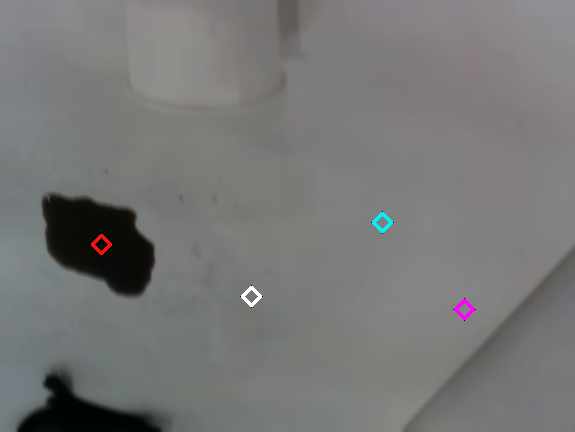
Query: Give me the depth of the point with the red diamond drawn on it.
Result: about 36.1 centimetres
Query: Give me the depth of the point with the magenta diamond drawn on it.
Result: about 45.1 centimetres
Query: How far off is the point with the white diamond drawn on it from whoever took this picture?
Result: about 41.2 centimetres
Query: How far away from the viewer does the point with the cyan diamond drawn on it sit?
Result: about 37.9 centimetres
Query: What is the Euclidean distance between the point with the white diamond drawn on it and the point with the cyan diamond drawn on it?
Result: about 11.4 centimetres
